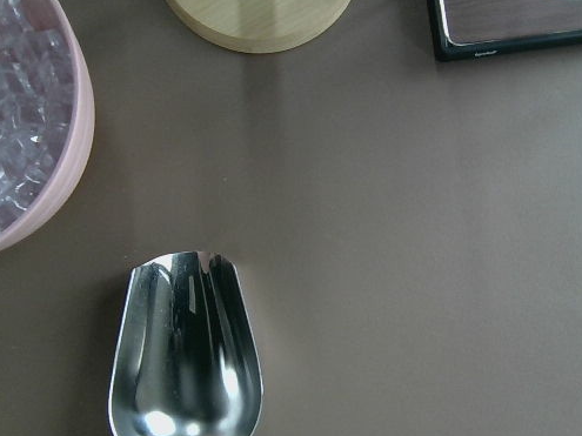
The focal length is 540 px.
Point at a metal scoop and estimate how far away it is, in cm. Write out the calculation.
Location: (185, 366)
Endpoints: (110, 390), (260, 412)
Apparent span = sqrt((260 - 110)^2 + (412 - 390)^2) = 152 px
True span ≈ 9.8 cm
Depth = focal length * true span / apparent span = 540 * 9.8 / 152 = 34.8 cm
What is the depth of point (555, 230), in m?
0.399
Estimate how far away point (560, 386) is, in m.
0.395
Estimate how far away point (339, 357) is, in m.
0.391
